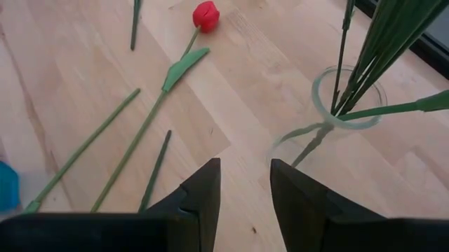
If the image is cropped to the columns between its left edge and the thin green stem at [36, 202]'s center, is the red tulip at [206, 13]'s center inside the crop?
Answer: no
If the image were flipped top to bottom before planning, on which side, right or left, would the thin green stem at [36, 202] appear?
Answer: left
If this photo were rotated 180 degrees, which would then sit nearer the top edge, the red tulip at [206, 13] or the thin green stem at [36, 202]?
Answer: the thin green stem
